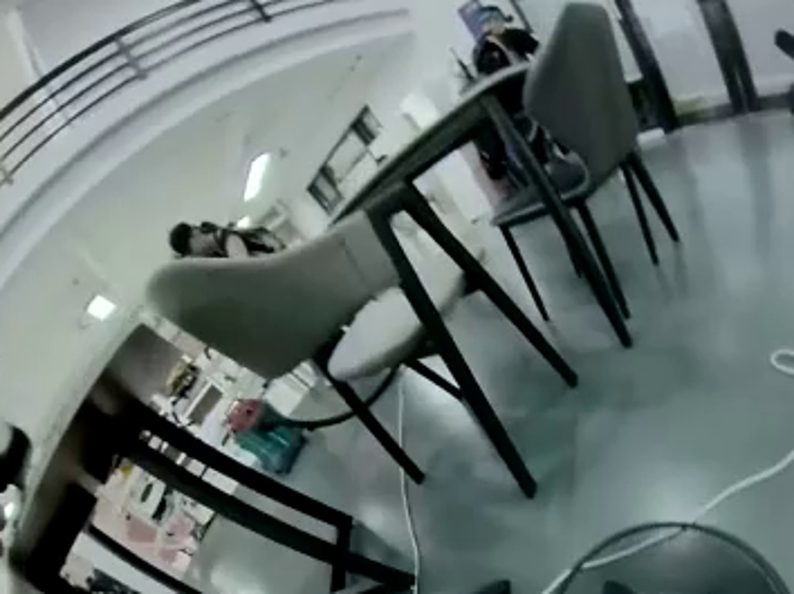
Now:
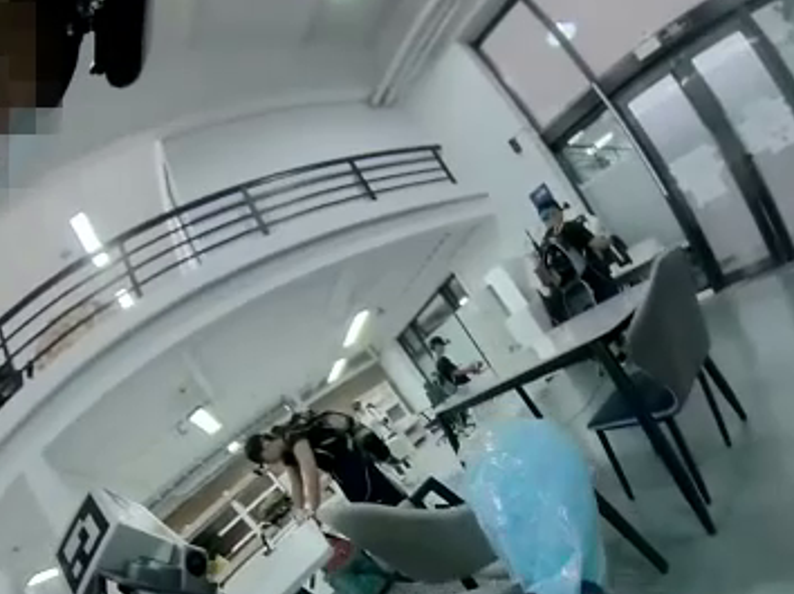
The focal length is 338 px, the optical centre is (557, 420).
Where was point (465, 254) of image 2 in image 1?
[380, 81]
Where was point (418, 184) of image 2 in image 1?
[324, 3]
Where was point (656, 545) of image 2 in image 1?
[567, 359]
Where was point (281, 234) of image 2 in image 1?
[162, 76]
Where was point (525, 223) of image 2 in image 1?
[451, 41]
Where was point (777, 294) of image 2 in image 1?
[731, 139]
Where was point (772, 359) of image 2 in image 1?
[715, 191]
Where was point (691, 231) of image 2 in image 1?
[646, 63]
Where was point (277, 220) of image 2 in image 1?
[156, 64]
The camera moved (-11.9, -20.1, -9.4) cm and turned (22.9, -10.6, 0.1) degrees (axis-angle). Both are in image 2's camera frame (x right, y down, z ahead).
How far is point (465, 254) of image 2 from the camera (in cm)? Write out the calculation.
Match in image 1: (380, 81)
Lens distortion: too large to triangulate
Depth ≈ 472.3 cm
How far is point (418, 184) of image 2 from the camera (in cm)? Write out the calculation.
Match in image 1: (324, 3)
Lens distortion: too large to triangulate
Depth ≈ 355.7 cm
